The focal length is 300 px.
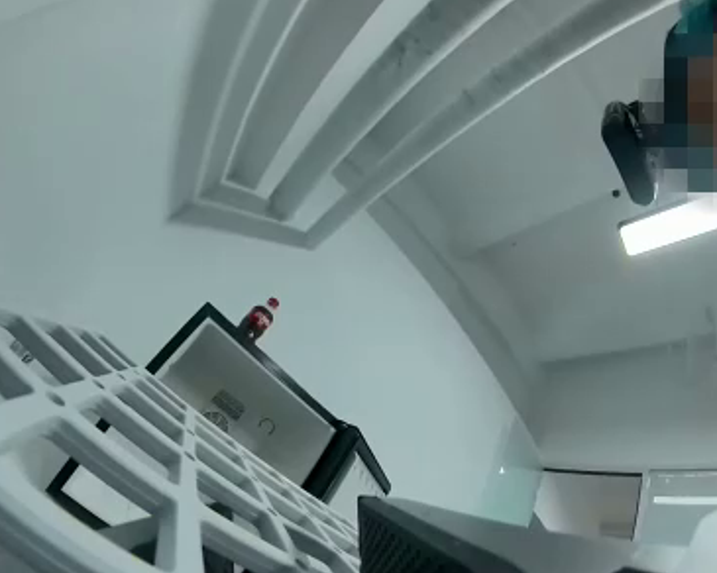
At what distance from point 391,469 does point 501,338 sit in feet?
5.466

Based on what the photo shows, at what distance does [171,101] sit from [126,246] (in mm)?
531

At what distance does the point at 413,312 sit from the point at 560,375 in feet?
7.066

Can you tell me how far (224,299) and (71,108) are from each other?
30.23 inches

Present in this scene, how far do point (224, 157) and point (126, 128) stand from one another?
61.6cm

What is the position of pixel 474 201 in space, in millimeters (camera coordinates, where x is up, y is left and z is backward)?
(631, -845, -2187)

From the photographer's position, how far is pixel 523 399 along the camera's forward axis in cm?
240.5

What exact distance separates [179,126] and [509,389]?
8.671ft

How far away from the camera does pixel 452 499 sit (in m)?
1.458

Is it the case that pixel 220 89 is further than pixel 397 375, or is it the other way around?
pixel 397 375

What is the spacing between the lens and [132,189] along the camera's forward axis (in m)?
0.706

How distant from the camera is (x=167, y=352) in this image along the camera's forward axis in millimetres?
430

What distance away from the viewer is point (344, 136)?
3.256ft

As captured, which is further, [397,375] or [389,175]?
[397,375]

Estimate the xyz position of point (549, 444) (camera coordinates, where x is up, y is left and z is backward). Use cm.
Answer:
(-135.6, -184.3, -236.3)

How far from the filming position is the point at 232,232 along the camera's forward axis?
115.7cm

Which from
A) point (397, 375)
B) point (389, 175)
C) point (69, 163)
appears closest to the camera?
point (69, 163)

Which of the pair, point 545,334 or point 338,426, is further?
point 545,334

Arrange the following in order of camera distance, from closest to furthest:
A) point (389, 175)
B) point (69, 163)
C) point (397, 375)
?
point (69, 163), point (389, 175), point (397, 375)

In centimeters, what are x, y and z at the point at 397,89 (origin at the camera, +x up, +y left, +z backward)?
(57.7, -13.0, -83.4)

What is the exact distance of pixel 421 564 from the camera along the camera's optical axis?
5.4 cm

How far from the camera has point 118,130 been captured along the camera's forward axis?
1.654 ft

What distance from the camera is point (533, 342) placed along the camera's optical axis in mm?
2716
